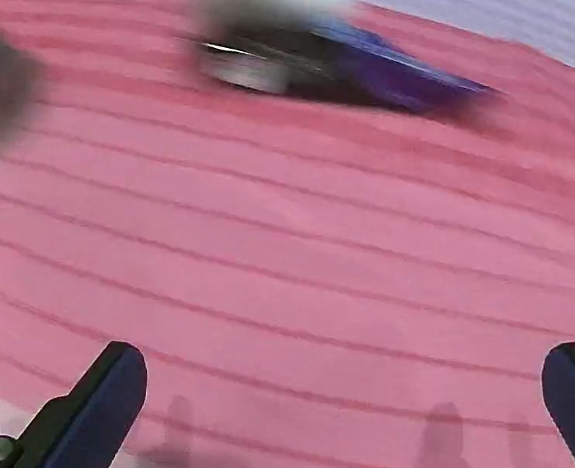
<question>checking depth order, the spot at (x=358, y=252) or the spot at (x=118, y=442) nearer the camera?</question>
<answer>The spot at (x=118, y=442).</answer>
<question>How much distance separates the camera from the spot at (x=200, y=133), in centimeters?</question>
<answer>Roughly 20.5 centimetres.</answer>
<question>nearer the camera? the spot at (x=450, y=445) or the spot at (x=426, y=274)</question>
<answer>The spot at (x=450, y=445).</answer>
<question>Identify the one closer to the camera: the spot at (x=406, y=360) or the spot at (x=381, y=78).</question>
<answer>The spot at (x=406, y=360).</answer>
<question>How far off is the spot at (x=358, y=252) from the spot at (x=118, y=442), in centimeters?</question>
<answer>Roughly 11.0 centimetres.</answer>
